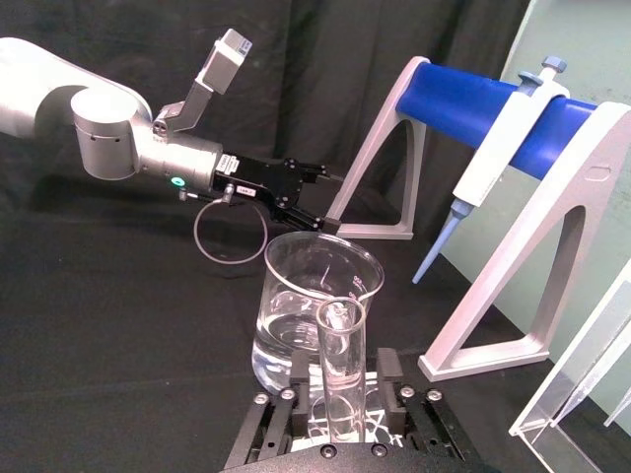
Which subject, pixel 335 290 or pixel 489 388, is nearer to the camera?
pixel 335 290

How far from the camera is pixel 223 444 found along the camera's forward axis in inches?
11.33

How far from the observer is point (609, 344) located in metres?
0.296

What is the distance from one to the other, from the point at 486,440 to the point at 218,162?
0.380m

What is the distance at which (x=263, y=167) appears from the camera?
1.484 ft

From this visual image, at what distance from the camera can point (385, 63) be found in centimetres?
84.6

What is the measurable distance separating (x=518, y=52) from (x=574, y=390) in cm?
78.4

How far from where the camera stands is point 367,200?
79.4 centimetres

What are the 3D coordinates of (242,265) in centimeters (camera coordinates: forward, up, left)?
(49.2, -3.6, 9.2)

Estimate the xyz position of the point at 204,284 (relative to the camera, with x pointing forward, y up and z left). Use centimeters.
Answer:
(44.4, -5.4, 12.6)

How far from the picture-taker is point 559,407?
0.336 meters

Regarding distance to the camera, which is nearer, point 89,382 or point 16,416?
point 16,416

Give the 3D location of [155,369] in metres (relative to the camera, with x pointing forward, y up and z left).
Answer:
(0.332, -0.114, 0.137)

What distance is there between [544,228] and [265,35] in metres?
0.653

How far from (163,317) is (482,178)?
13.15 inches

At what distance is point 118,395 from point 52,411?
4.4 cm

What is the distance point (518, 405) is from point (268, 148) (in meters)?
0.698

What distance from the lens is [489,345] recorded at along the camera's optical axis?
434 millimetres

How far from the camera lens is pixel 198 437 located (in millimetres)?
289

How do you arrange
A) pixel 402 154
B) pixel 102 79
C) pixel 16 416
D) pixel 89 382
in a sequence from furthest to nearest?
pixel 402 154
pixel 102 79
pixel 89 382
pixel 16 416

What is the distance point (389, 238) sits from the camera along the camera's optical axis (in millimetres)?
662

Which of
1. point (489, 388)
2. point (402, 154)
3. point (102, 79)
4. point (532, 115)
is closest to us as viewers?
point (532, 115)

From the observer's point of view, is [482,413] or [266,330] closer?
[266,330]
